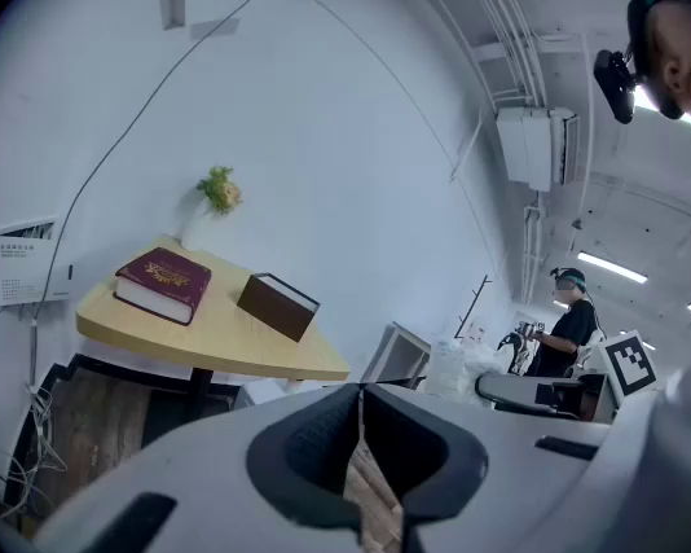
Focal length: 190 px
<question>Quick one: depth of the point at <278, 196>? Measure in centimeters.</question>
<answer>81.9 cm</answer>
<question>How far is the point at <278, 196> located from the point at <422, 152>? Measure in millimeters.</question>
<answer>1022 mm</answer>
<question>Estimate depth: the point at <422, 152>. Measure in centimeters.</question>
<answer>117.3 cm</answer>
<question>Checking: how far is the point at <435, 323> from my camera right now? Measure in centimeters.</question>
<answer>196.1 cm</answer>
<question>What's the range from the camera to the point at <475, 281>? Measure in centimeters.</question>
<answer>229.0 cm</answer>
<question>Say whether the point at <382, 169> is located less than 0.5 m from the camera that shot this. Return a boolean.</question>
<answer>false</answer>
